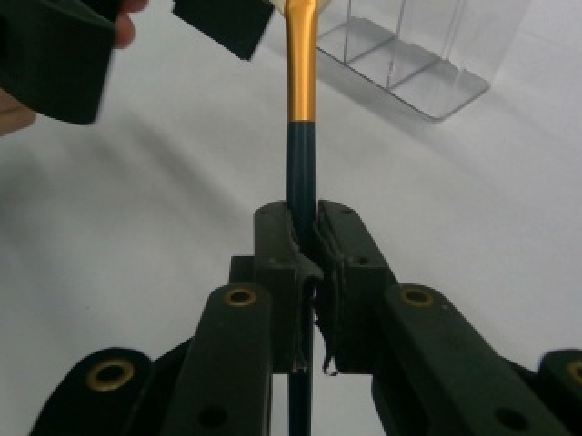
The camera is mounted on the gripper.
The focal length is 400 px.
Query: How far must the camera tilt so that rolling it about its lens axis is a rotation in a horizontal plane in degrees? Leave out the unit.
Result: 35
